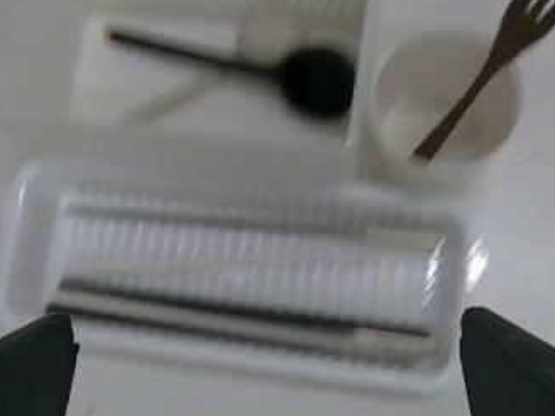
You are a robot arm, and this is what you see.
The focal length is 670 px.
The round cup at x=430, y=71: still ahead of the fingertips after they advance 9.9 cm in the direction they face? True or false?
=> True.
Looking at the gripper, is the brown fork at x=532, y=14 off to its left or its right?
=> Right.
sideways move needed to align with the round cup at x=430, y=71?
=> 8.5 cm to the right.
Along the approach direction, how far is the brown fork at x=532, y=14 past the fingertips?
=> 19.5 cm.
